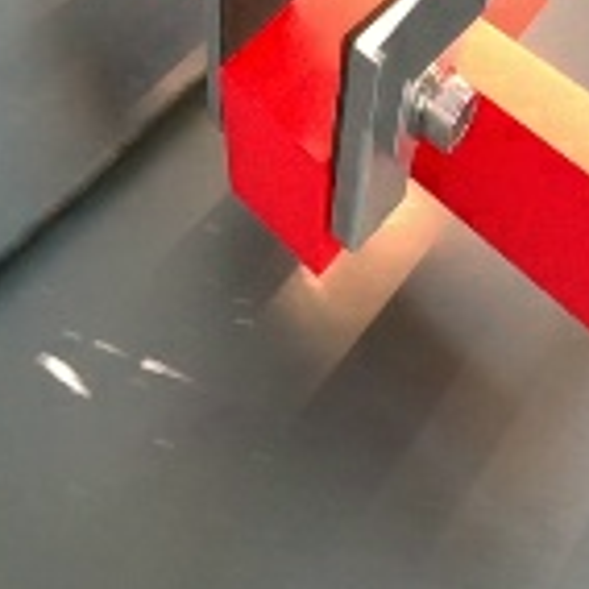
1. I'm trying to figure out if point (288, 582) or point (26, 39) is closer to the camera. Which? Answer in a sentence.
In the comparison between point (288, 582) and point (26, 39), the closer to the camera is point (288, 582).
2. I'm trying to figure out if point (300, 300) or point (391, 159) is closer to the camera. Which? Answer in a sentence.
In the comparison between point (300, 300) and point (391, 159), the closer to the camera is point (391, 159).
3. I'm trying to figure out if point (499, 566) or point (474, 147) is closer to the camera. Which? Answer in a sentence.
In the comparison between point (499, 566) and point (474, 147), the closer to the camera is point (474, 147).
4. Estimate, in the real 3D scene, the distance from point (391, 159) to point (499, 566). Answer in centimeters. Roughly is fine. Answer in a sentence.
The direct distance between point (391, 159) and point (499, 566) works out to 9 cm.
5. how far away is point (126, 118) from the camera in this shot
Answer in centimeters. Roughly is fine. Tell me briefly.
The camera's distance to point (126, 118) comes out to 23 cm.
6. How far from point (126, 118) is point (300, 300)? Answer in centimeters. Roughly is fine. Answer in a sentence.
A straight line from point (300, 300) to point (126, 118) would be 8 cm long.
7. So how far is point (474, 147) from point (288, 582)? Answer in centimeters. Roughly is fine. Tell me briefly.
Between point (474, 147) and point (288, 582), the distance is 10 cm.
